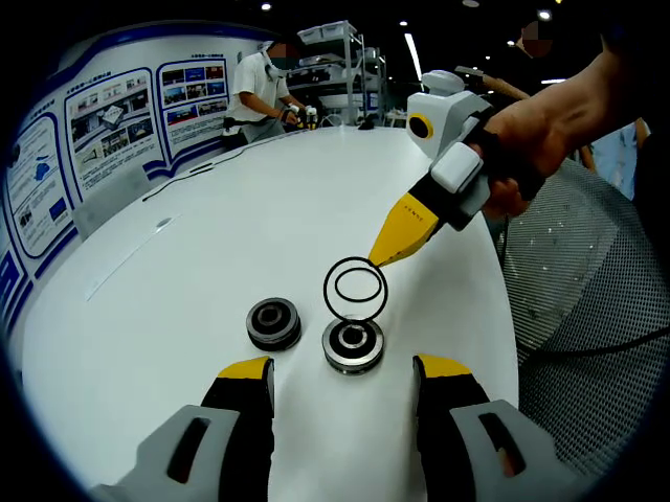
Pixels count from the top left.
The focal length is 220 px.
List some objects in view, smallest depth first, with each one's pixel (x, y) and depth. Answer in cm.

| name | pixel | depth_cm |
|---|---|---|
| metal bearing | [352, 347] | 13.6 |
| metal bearing | [273, 324] | 15.3 |
| white plastic bin | [329, 101] | 234.8 |

